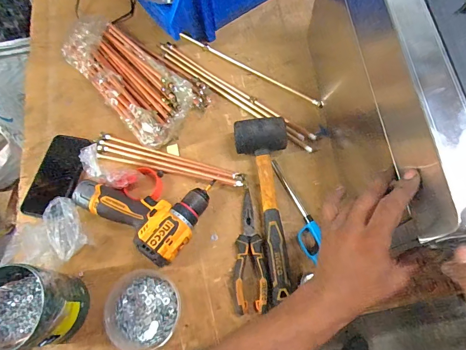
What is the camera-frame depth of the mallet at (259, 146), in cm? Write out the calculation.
Opposite edges: (258, 118), (277, 304)
True span across the line of sight ≈ 31.5 cm
Span in the image = √((277 - 258)² + (304 - 118)²) = 187 px
Focal length ≈ 310 px
Depth = focal length × true span / span in the image = 310 × 31.5 / 187 = 52.2 cm
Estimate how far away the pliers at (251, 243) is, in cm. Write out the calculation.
Opposite edges: (247, 188), (254, 311)
True span across the line of sight ≈ 20.7 cm
Span in the image = √((254 - 247)² + (311 - 188)²) = 123 px
Depth = focal length × true span / span in the image = 310 × 20.7 / 123 = 52.2 cm
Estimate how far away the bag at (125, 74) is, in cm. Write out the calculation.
Opposite edges: (75, 23), (181, 127)
True span across the line of sight ≈ 31.8 cm
Span in the image = √((181 - 75)² + (127 - 23)²) = 148 px
Depth = focal length × true span / span in the image = 310 × 31.8 / 148 = 66.6 cm
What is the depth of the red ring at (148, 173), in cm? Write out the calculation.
Opposite edges: (123, 189), (163, 189)
True span across the line of sight ≈ 7.3 cm
Span in the image = 163 - 123 = 40 px
Depth = focal length × true span / span in the image = 310 × 7.3 / 40 = 56.6 cm
